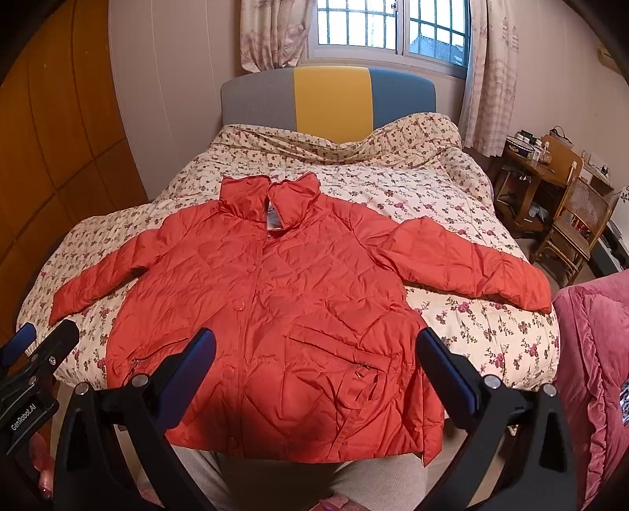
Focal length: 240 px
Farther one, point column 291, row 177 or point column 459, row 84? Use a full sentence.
Of point column 291, row 177 and point column 459, row 84, the one sitting further away is point column 459, row 84.
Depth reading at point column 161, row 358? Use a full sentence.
The camera is separated from point column 161, row 358 by 27.7 centimeters.
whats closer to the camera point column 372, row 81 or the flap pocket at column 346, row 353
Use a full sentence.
Comparing how far point column 372, row 81 and the flap pocket at column 346, row 353 are from the camera, the nearer is the flap pocket at column 346, row 353.
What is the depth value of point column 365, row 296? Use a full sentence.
The distance from the camera to point column 365, row 296 is 36.2 centimeters.
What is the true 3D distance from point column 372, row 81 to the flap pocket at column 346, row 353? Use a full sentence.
In the real scene, point column 372, row 81 and the flap pocket at column 346, row 353 are separated by 122.1 centimeters, point to point.
